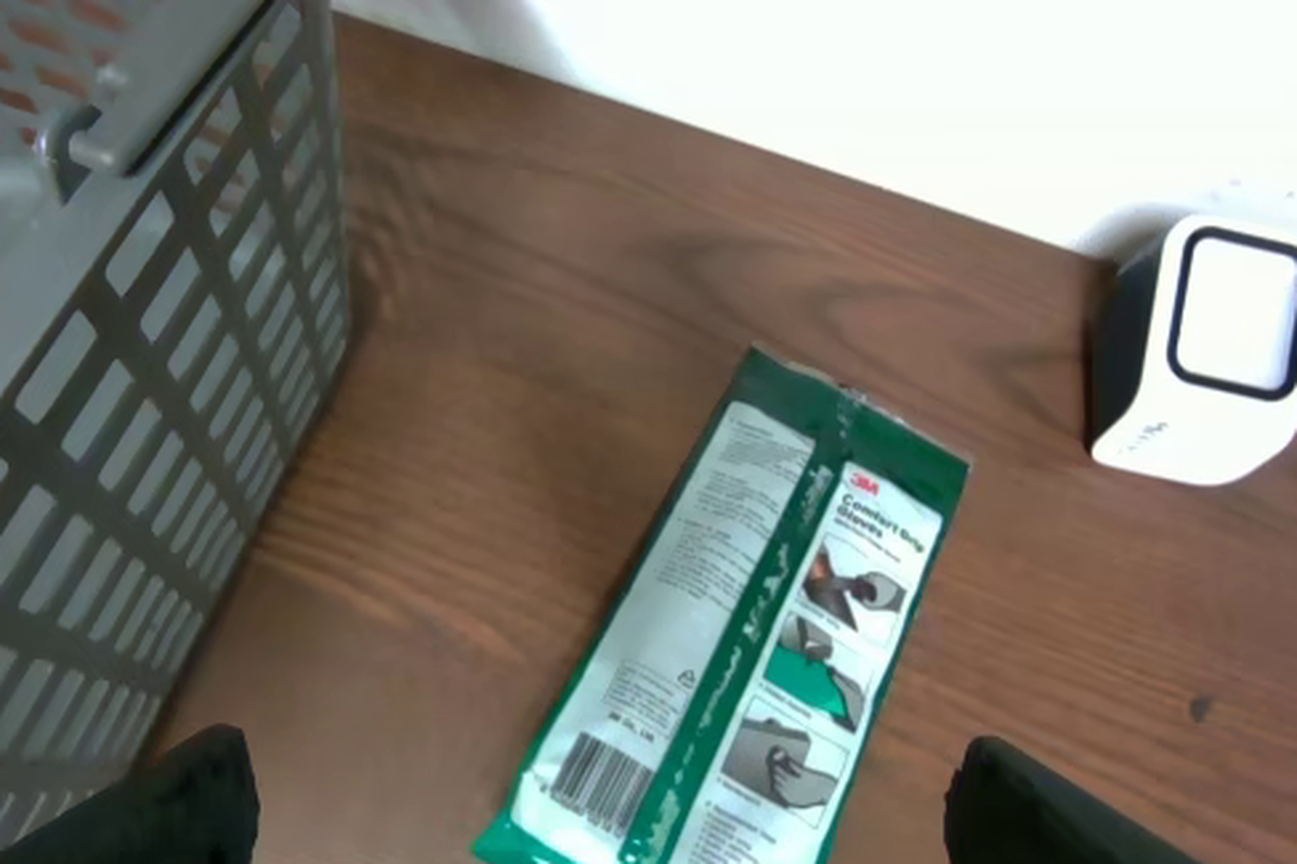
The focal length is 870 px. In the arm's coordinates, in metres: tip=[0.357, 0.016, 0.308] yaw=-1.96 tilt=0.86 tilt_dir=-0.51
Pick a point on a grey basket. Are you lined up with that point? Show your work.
Grey basket: at (33, 517)
Going straight down, the gripper lands at: (508, 826)
Error right in the picture ≈ -0.125 m
Error up in the picture ≈ 0.064 m
Picture right, in the arm's axes = (cos(yaw), sin(yaw)) = (cos(-1.96), sin(-1.96)) = (-0.379, -0.925)
Picture up, in the arm's axes = (-sin(yaw), cos(yaw)) = (0.925, -0.379)
Move = error right × picture right + error up × picture up = -0.125 × (-0.379, -0.925) + 0.064 × (0.925, -0.379) = (0.107, 0.091) m
Target = tip + move = (0.357, 0.016) + (0.107, 0.091) = (0.464, 0.107) m
Distance to move = √(0.107² + 0.091²) = 0.140 m
Lined up (within 0.02 m)? 0.140 ≥ 0.02, so no
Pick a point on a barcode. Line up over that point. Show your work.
Barcode: at (599, 785)
Going straight down, the gripper lands at: (508, 826)
Error right in the picture ≈ 0.038 m
Error up in the picture ≈ 0.016 m
Picture right, in the arm's axes = (cos(yaw), sin(yaw)) = (cos(-1.96), sin(-1.96)) = (-0.379, -0.925)
Picture up, in the arm's axes = (-sin(yaw), cos(yaw)) = (0.925, -0.379)
Move = error right × picture right + error up × picture up = 0.038 × (-0.379, -0.925) + 0.016 × (0.925, -0.379) = (0.000, -0.041) m
Target = tip + move = (0.357, 0.016) + (0.000, -0.041) = (0.357, -0.025) m
Distance to move = √(0.000² + (-0.041)²) = 0.041 m
Lined up already (within 0.02 m)? 0.041 ≥ 0.02, so no
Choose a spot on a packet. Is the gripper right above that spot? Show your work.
Packet: at (660, 828)
Going straight down, the gripper lands at: (508, 826)
Error right in the picture ≈ 0.064 m
Error up in the picture ≈ -0.001 m
Picture right, in the arm's axes = (cos(yaw), sin(yaw)) = (cos(-1.96), sin(-1.96)) = (-0.379, -0.925)
Picture up, in the arm's axes = (-sin(yaw), cos(yaw)) = (0.925, -0.379)
Move = error right × picture right + error up × picture up = 0.064 × (-0.379, -0.925) + (-0.001) × (0.925, -0.379) = (-0.025, -0.059) m
Target = tip + move = (0.357, 0.016) + (-0.025, -0.059) = (0.332, -0.043) m
Distance to move = √((-0.025)² + (-0.059)²) = 0.064 m
Lined up (within 0.02 m)? 0.064 ≥ 0.02, so no
